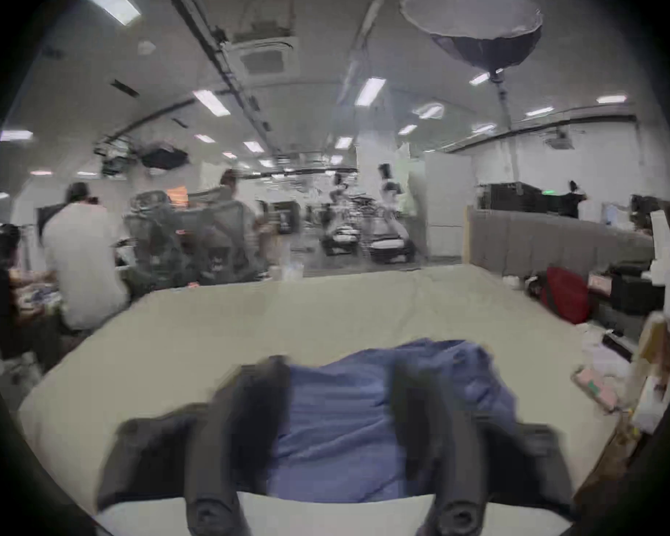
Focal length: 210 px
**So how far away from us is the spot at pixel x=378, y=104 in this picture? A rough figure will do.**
488 cm.

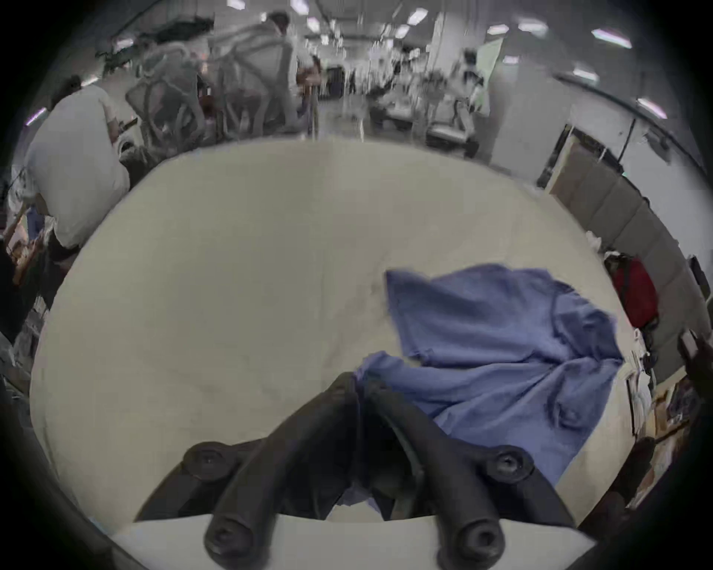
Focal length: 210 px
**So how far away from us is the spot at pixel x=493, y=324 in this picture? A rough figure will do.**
23 cm.

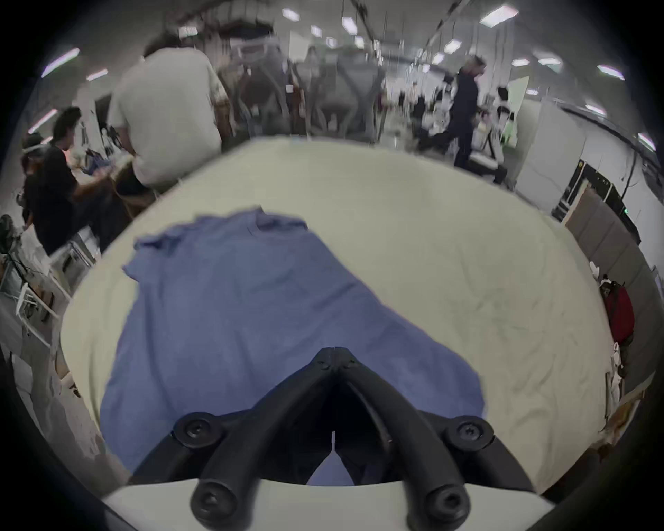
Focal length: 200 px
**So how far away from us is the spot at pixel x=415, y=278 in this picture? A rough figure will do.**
29 cm.

